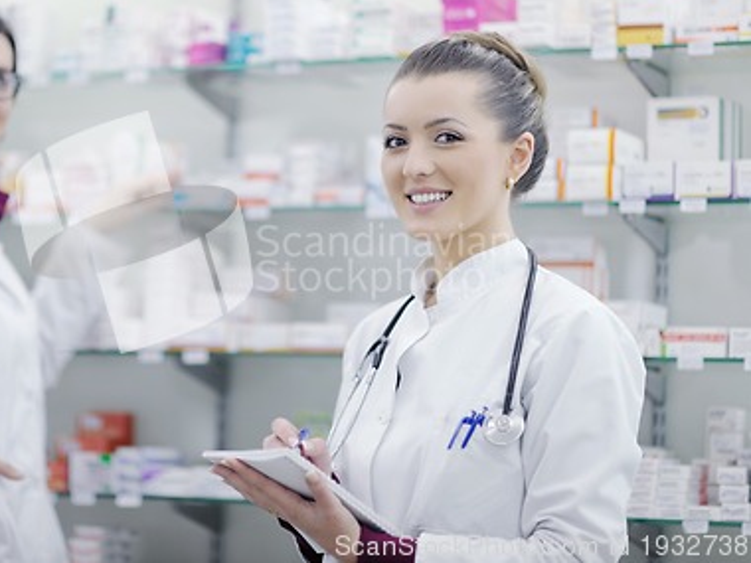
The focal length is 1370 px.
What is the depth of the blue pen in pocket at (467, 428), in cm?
214.8
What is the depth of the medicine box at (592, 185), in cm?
394.7
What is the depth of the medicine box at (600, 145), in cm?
393.9
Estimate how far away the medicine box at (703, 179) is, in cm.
384.0
